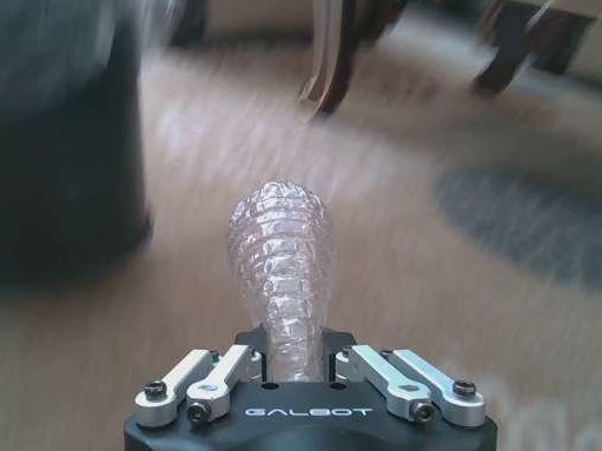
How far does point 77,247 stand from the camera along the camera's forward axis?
38.7 centimetres

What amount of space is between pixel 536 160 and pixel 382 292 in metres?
0.698

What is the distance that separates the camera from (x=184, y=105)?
0.997 metres

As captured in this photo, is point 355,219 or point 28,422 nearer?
point 28,422

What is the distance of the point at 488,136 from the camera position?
117.1cm

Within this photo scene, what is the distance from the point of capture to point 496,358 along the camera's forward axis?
52.1cm

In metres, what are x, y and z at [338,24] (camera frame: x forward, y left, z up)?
(0.957, -0.076, 0.414)

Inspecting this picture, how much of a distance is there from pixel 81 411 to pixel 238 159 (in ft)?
1.790

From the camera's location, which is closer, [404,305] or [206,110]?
[404,305]

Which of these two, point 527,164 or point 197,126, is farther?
point 527,164

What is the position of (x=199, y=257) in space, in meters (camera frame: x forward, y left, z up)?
(0.581, 0.130, -0.041)

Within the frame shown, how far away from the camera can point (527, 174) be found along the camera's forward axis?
1005 mm

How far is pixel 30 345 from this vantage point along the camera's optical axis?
1.381ft

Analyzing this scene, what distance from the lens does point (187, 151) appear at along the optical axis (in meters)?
0.828

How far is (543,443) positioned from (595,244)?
18.71 inches

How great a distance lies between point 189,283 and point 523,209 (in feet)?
2.085

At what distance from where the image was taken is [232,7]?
138.3 cm

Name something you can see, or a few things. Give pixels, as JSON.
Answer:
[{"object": "trash bin", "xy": [17, 126]}, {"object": "bottle", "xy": [283, 274]}]
